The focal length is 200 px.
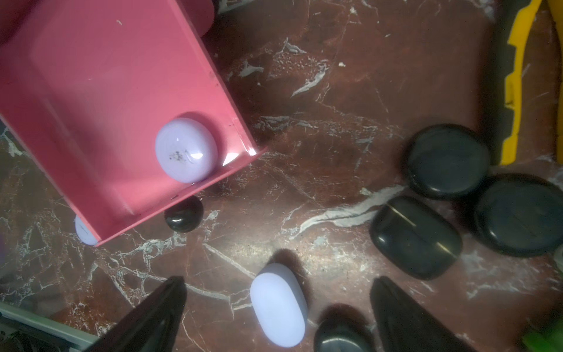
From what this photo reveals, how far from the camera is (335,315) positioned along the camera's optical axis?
0.175 m

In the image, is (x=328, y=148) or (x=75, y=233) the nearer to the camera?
(x=328, y=148)

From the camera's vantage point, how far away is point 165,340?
0.082 m

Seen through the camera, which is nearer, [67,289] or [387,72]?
[387,72]

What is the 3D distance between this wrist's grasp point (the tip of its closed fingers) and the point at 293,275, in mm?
99

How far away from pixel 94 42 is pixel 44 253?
13.21 inches

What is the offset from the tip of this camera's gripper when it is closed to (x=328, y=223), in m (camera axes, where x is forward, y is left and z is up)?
(0.079, -0.046, 0.009)

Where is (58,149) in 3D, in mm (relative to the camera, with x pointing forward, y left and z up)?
(174, 192, 19)

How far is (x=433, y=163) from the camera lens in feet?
0.432

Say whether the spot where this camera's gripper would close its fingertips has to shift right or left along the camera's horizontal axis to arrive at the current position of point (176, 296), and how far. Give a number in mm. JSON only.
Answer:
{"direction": "left", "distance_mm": 45}

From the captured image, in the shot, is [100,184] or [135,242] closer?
[100,184]

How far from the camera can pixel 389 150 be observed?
0.157 m

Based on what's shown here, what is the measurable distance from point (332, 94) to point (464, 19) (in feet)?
0.324

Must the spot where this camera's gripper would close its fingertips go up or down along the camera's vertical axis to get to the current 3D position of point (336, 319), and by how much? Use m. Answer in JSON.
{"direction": "down", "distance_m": 0.066}

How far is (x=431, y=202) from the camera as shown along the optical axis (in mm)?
150

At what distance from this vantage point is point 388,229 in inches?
5.54

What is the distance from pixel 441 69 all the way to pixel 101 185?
30.3 cm

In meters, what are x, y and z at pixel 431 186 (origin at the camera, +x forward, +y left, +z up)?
(0.133, -0.104, -0.008)

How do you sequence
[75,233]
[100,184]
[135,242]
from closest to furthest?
[100,184] → [135,242] → [75,233]

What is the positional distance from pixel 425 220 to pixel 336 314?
10.7 cm

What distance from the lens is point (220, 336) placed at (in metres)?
0.213

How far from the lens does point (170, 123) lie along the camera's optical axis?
152mm

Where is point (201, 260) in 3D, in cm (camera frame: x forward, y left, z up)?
(21.7, 8.2, -8.9)

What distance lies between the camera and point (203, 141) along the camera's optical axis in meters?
0.148

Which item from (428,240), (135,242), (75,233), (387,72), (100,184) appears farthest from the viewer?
(75,233)

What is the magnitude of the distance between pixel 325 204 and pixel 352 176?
1.26 inches
